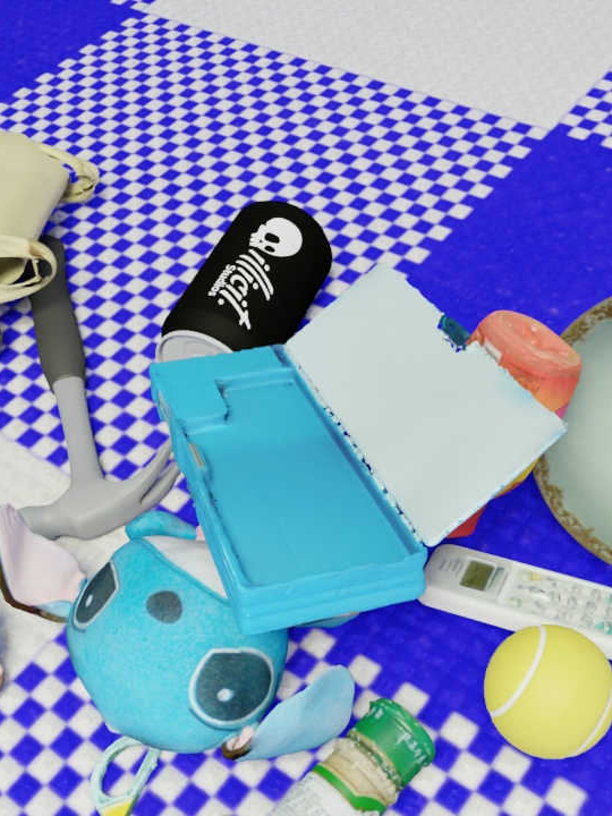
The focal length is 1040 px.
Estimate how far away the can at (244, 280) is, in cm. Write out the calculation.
Edge pixels: (285, 202), (176, 360)
Physical size across the view ≈ 13.5 cm
Apparent size = sqrt((285 - 176)^2 + (360 - 202)^2) = 192 px
Depth = focal length * physical size / apparent size = 1040 * 13.5 / 192 = 73.1 cm
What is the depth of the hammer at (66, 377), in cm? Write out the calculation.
Edge pixels: (58, 240), (45, 537)
Physical size across the view ≈ 21.3 cm
Apparent size = sqrt((58 - 45)^2 + (537 - 240)^2) = 297 px
Depth = focal length * physical size / apparent size = 1040 * 21.3 / 297 = 74.6 cm
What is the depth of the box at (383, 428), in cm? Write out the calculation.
Edge pixels: (218, 573), (563, 422)
Physical size across the view ≈ 20.4 cm
Apparent size = sqrt((563 - 218)^2 + (573 - 422)^2) = 377 px
Depth = focal length * physical size / apparent size = 1040 * 20.4 / 377 = 56.3 cm
